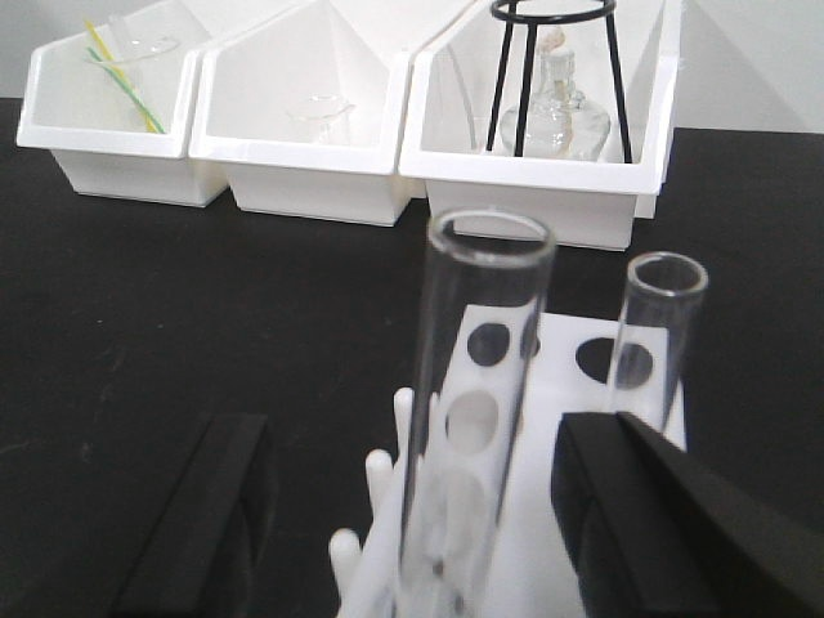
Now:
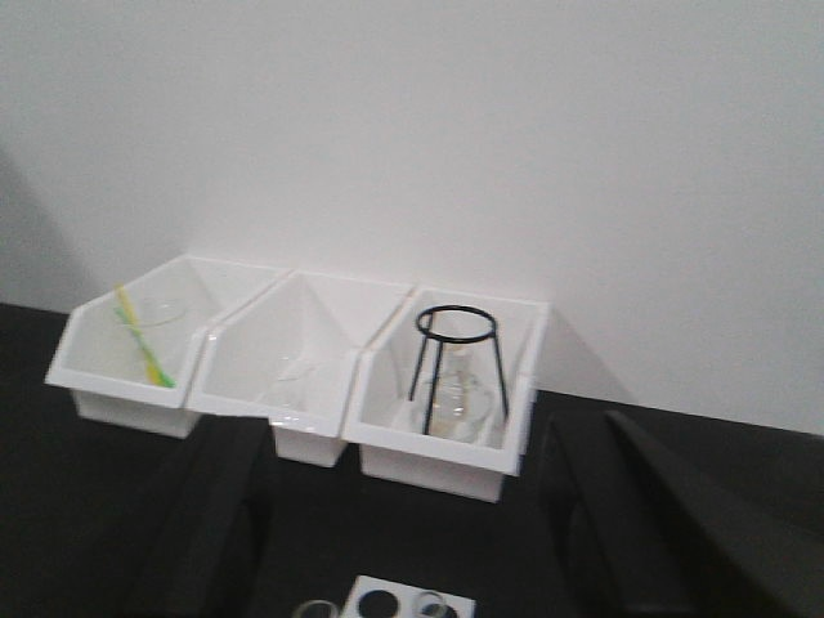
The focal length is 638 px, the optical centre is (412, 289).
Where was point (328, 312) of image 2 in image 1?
[371, 48]
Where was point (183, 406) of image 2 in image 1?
[185, 154]
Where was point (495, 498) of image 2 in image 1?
[624, 245]
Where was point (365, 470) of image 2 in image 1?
[436, 223]
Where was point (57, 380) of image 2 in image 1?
[30, 140]
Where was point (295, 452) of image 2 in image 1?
[340, 207]
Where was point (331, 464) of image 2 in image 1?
[391, 221]
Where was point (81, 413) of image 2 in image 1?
[77, 188]
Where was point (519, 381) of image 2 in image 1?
[661, 64]
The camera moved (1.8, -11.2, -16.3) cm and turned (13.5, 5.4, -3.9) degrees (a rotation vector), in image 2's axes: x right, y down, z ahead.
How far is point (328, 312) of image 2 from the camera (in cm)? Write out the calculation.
Match in image 1: (371, 48)
Lens distortion: small
With the camera's turn undone = (371, 48) rotated by (-13.5, -5.4, 3.9) degrees = (325, 203)
Disparity in y = 203 − 312 = -109 px
Pixels from centre = 203 − 289 = -86 px
Depth = (focal length × move down − pixels from centre × move ahead) ÷ disparity = (638 × (-11.2) − (-86) × (-16.3)) ÷ (-109) = (-7145.6 − 1401.8) ÷ (-109) = -8547.4 ÷ (-109) = 78.4 cm
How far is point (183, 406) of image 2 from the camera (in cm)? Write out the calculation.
Match in image 1: (185, 154)
Lens distortion: small
With the camera's turn undone = (185, 154) rotated by (-13.5, -5.4, 3.9) degrees = (126, 287)
Disparity in y = 287 − 406 = -119 px
Pixels from centre = 287 − 289 = -2 px
Depth = (focal length × move down − pixels from centre × move ahead) ÷ disparity = (638 × (-11.2) − (-2) × (-16.3)) ÷ (-119) = (-7145.6 − 32.6) ÷ (-119) = -7178.2 ÷ (-119) = 60.3 cm
